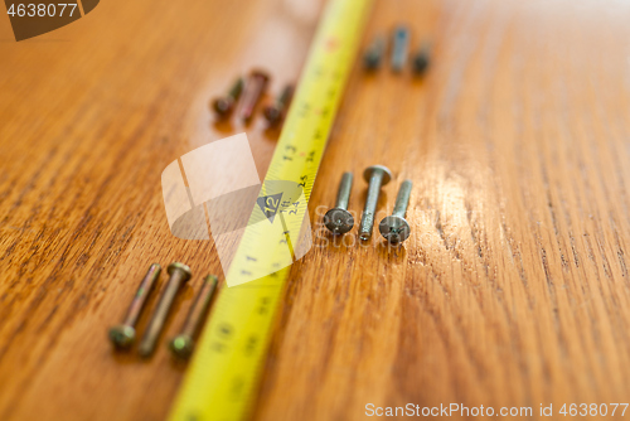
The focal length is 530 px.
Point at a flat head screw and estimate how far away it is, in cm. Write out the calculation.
Pixel: (164, 308)
Endpoints: (143, 356), (183, 264)
Apparent size = √((183 − 143)² + (356 − 264)²) = 100 px
True size ≈ 2.7 cm
Depth = focal length × true size ÷ apparent size = 530 × 2.7 ÷ 100 = 14.3 cm
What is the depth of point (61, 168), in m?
0.180
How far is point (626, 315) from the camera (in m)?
0.150
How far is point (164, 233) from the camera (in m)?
0.162
